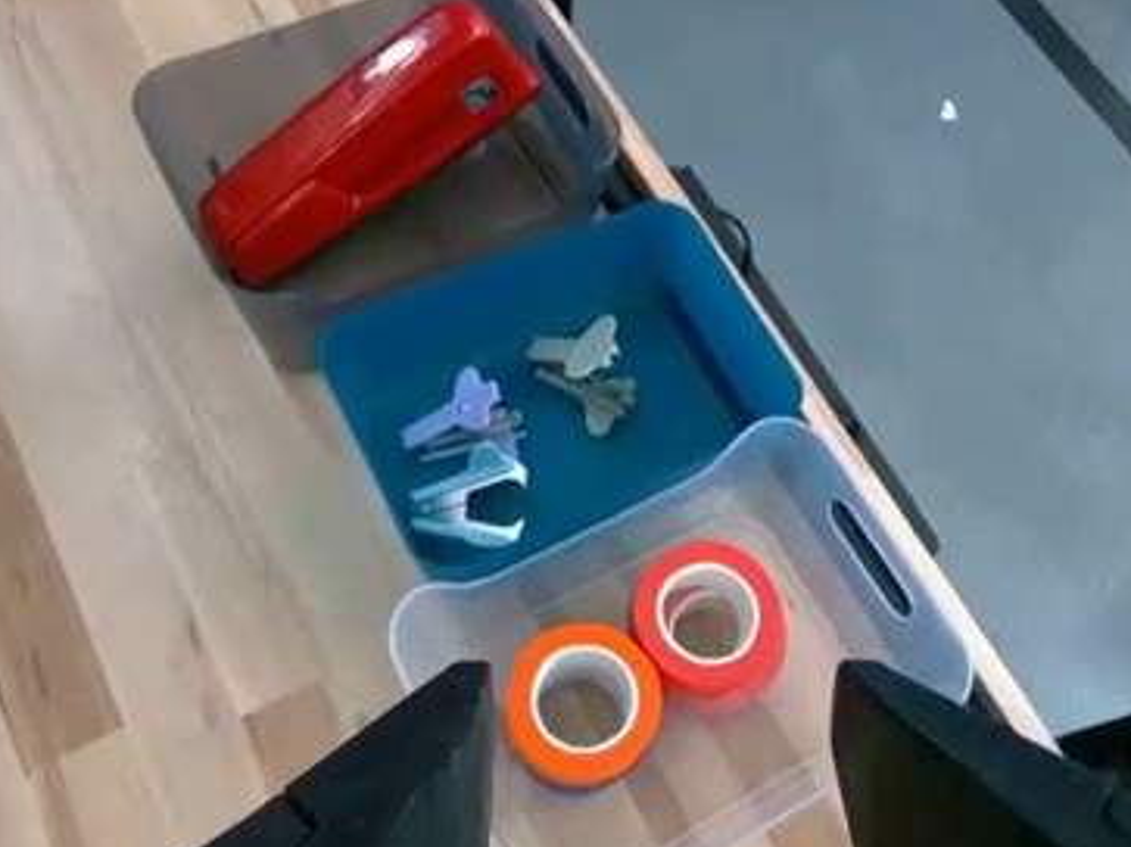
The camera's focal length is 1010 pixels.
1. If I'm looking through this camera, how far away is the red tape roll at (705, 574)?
42.3 cm
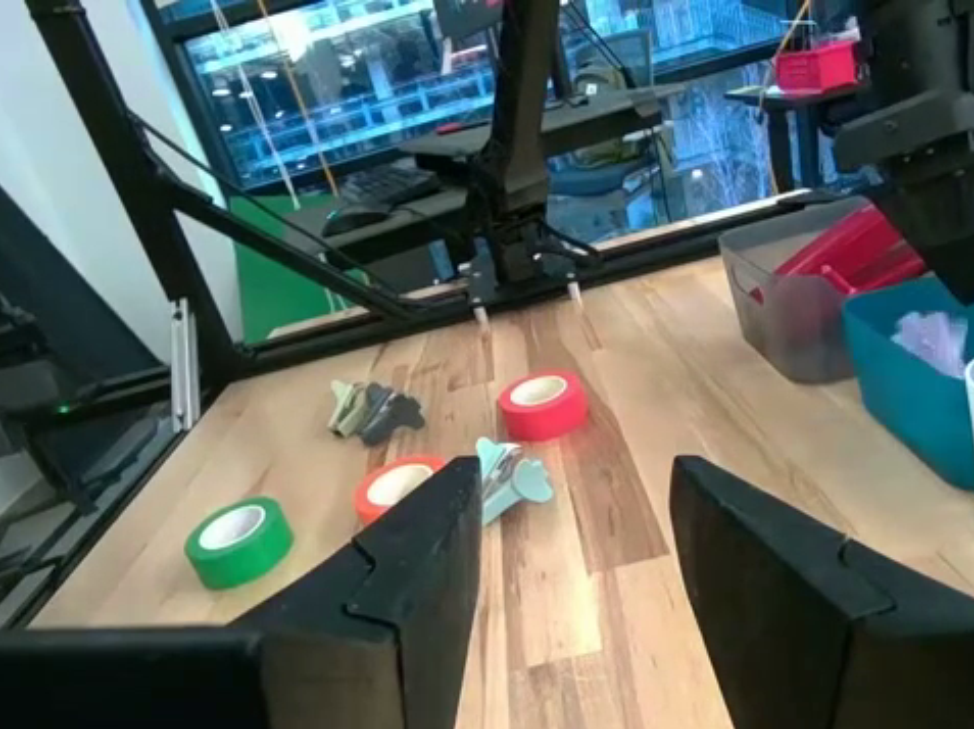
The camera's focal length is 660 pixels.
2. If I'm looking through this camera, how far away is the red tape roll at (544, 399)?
49.1 cm
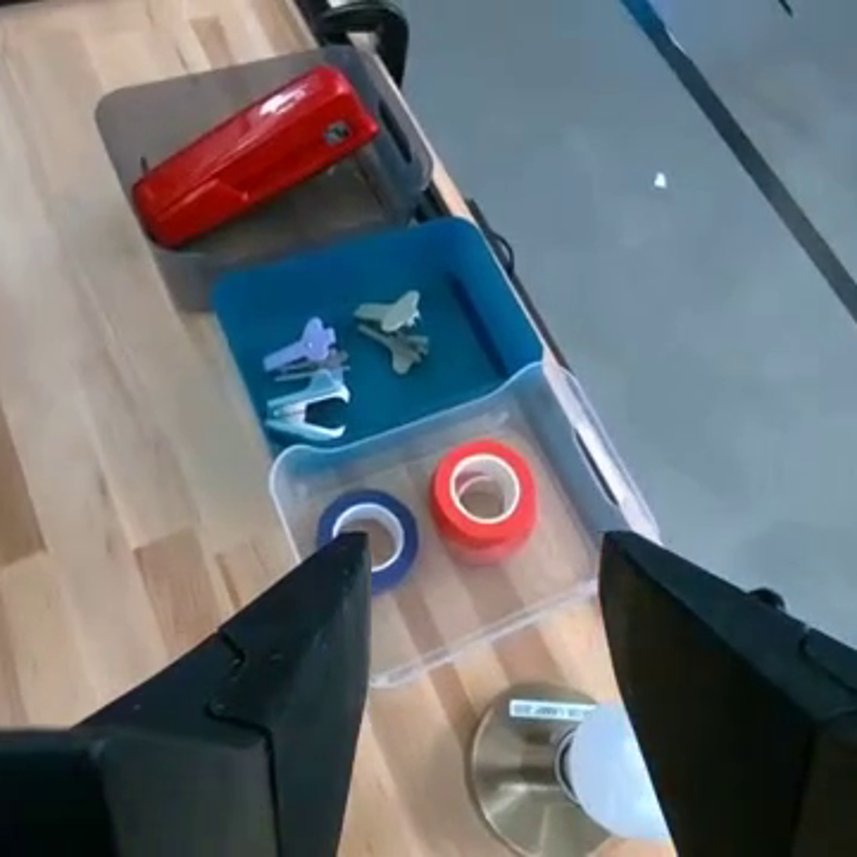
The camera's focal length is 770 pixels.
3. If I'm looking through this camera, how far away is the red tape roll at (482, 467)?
47.5 cm
